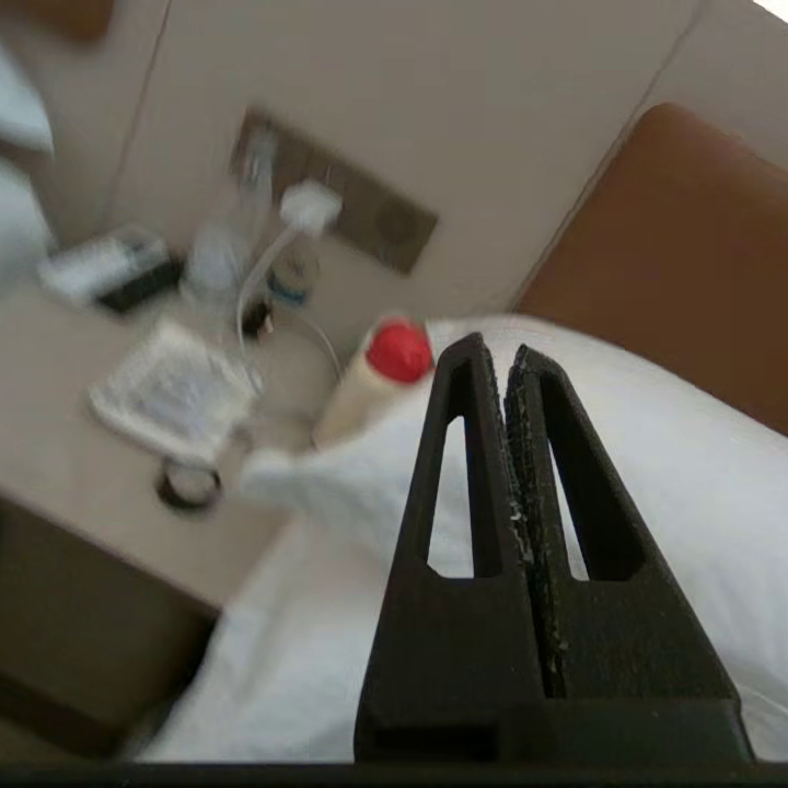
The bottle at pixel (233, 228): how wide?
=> 7.4 centimeters.
